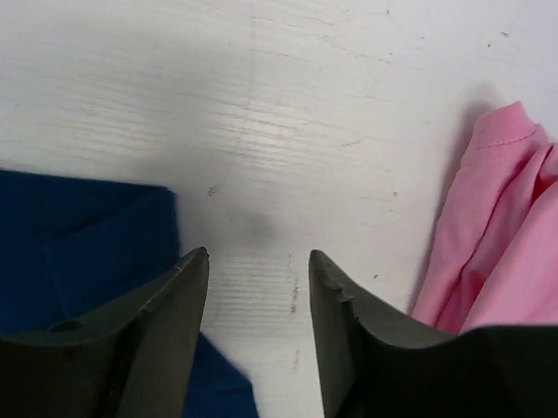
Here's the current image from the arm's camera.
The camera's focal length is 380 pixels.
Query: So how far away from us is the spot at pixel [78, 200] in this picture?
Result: 160 millimeters or so.
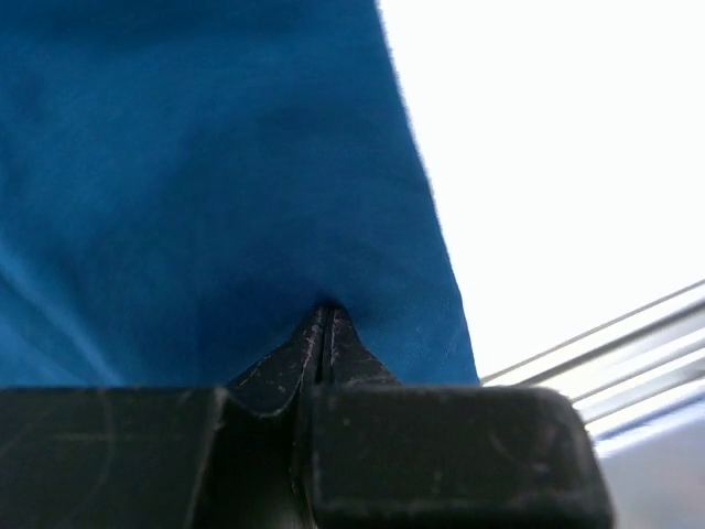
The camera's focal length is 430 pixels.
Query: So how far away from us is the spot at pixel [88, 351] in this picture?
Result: 144 millimeters or so.
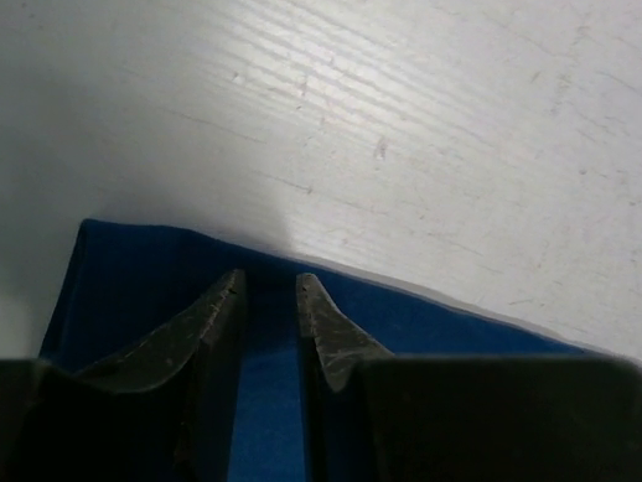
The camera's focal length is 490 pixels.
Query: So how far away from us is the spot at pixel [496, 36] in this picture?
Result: 153 millimeters or so.
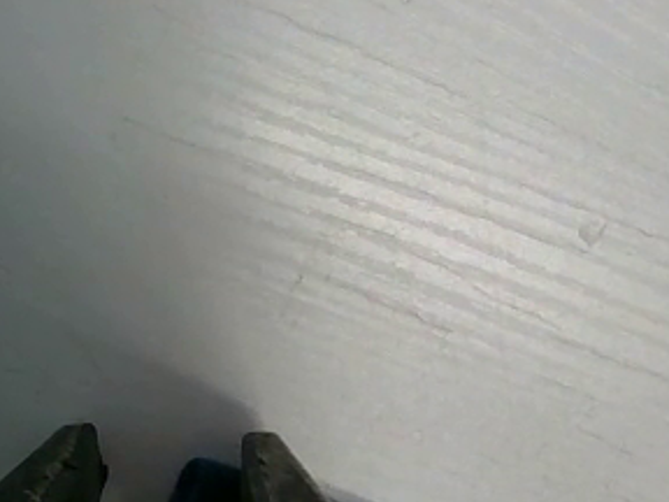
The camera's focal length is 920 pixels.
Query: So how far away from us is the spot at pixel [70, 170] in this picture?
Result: 138 millimeters or so.
